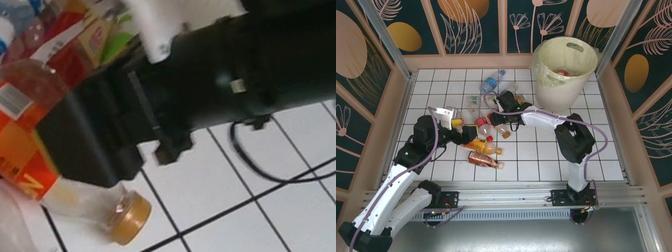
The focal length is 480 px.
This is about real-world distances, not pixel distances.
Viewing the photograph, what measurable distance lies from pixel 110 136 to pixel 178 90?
0.04m

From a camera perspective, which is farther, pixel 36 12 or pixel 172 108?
pixel 36 12

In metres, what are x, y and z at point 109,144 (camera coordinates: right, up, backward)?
(-0.032, -0.010, -0.261)

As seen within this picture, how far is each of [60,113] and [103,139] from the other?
28 millimetres

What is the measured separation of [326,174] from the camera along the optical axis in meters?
0.54

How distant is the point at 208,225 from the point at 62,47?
201 mm

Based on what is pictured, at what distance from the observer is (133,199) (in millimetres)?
357

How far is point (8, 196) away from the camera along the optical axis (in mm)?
307

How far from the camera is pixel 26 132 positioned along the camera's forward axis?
32.7 cm

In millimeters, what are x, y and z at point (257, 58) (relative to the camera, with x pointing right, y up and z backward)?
(44, 33, -236)

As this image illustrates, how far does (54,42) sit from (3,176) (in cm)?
11.0

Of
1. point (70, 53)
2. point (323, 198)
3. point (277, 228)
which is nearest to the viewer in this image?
point (70, 53)

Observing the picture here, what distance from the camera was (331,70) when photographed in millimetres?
221

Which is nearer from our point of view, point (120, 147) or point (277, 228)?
point (120, 147)

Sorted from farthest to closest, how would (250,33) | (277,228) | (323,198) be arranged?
(323,198) → (277,228) → (250,33)

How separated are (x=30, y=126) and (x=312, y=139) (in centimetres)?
35.7

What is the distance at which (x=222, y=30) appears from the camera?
246 millimetres

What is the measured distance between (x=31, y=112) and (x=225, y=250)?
0.681 ft

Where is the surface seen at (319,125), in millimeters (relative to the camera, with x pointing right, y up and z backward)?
(184, 1, -589)

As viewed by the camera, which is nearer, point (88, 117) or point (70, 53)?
point (88, 117)

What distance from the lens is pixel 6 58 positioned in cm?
37.2

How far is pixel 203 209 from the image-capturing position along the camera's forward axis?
43.6 centimetres

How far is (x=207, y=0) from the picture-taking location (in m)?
0.50
